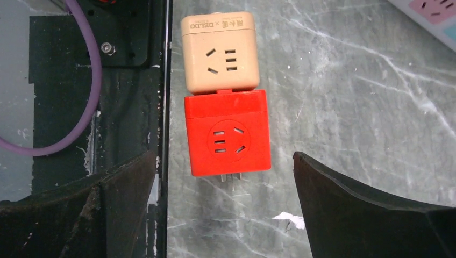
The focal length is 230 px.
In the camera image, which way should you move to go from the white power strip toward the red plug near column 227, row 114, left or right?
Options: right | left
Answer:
left
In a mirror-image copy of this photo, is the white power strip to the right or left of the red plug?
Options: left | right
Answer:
left
